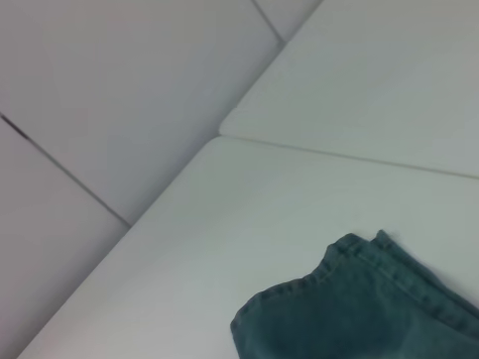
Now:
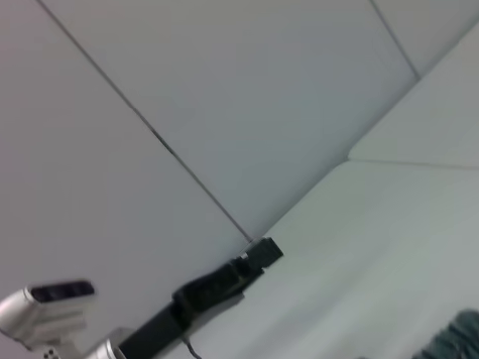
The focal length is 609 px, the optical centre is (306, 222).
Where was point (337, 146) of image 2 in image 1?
[207, 120]
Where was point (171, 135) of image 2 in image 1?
[27, 125]
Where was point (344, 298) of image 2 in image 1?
[229, 296]
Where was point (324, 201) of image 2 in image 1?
[199, 182]
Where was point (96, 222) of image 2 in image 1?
out of view
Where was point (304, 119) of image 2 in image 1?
[170, 95]
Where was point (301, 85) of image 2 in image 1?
[164, 60]
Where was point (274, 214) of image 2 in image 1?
[148, 194]
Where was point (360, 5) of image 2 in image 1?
out of view
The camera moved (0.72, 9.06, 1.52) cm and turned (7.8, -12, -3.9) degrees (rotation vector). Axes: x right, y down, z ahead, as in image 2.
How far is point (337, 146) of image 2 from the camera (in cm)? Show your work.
Match in image 1: (207, 120)
Lens distortion: small
Without the rotation = (207, 120) rotated by (-7.8, 12, 3.9) degrees = (340, 203)
Parallax in y = 203 − 146 = 57 px
Pixels from centre = 203 − 222 = -19 px
Depth = (focal length × move down − pixels from centre × move ahead) ÷ parallax = (609 × 9.06 − (-19) × 1.52) ÷ 57 = (5517.54 − (-28.88)) ÷ 57 = 5546.42 ÷ 57 = 97.3 cm
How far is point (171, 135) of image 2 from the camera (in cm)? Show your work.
Match in image 1: (27, 125)
Lens distortion: small
Without the rotation = (27, 125) rotated by (-7.8, 12, 3.9) degrees = (176, 200)
Parallax in y = 200 − 135 = 65 px
Pixels from centre = 200 − 222 = -22 px
Depth = (focal length × move down − pixels from centre × move ahead) ÷ parallax = (609 × 9.06 − (-22) × 1.52) ÷ 65 = (5517.54 − (-33.44)) ÷ 65 = 5550.98 ÷ 65 = 85.4 cm
